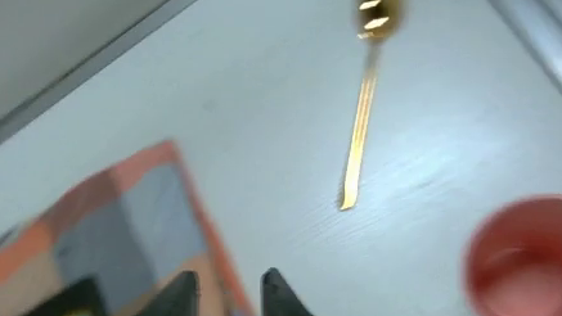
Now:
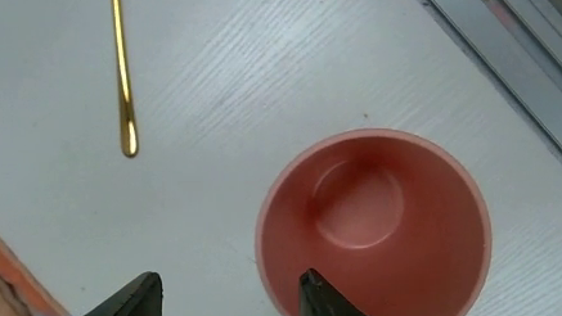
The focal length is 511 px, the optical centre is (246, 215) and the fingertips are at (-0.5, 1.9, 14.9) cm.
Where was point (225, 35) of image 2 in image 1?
[439, 139]
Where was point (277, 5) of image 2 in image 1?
[484, 126]
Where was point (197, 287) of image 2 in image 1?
out of view
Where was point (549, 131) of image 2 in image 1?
out of view
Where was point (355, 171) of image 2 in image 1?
[525, 259]
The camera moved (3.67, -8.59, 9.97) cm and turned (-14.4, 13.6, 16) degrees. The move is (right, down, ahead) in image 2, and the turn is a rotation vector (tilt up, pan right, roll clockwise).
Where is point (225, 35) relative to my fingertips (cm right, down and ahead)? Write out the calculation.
Same point in image 1: (439, 139)
Lens distortion: small
Corrected for the turn = (439, 139) rotated by (14.4, -13.6, -16) degrees = (274, -27)
Shift in y = -27 − 35 = -62 px
Pixels from centre = -27 − 215 = -242 px
Depth = (focal length × move down − pixels from centre × move ahead) / shift = (511 × (-8.59) − (-242) × 9.97) / (-62) = (-4389.49 − (-2412.74)) / (-62) = -1976.75 / (-62) = 31.9 cm
Right of the camera = (x − centre x) × depth / focal length = (225 − 246) × 31.9 / 511 = -1.3 cm
Down from the camera = (y − centre y) × depth / focal length = (35 − 215) × 31.9 / 511 = -11.2 cm
From the fingertips = (right, down, depth) − fingertips = (-1.3, -11.2, 31.9) − (-0.5, 1.9, 14.9) = (-0.8, -13.1, 17.0) cm
Is that point where the fingertips would close? no
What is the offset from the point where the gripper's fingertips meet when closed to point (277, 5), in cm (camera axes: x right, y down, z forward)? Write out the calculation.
Same point in image 1: (484, 126)
Lens distortion: small
Corrected for the turn = (484, 126) rotated by (14.4, -13.6, -16) degrees = (313, -51)
Shift in y = -51 − 5 = -56 px
Pixels from centre = -51 − 215 = -266 px
Depth = (focal length × move down − pixels from centre × move ahead) / shift = (511 × (-8.59) − (-266) × 9.97) / (-56) = (-4389.49 − (-2652.02)) / (-56) = -1737.47 / (-56) = 31.0 cm
Right of the camera = (x − centre x) × depth / focal length = (277 − 246) × 31.0 / 511 = 1.9 cm
Down from the camera = (y − centre y) × depth / focal length = (5 − 215) × 31.0 / 511 = -12.7 cm
From the fingertips = (right, down, depth) − fingertips = (1.9, -12.7, 31.0) − (-0.5, 1.9, 14.9) = (2.4, -14.6, 16.1) cm
Is that point where the fingertips would close? no
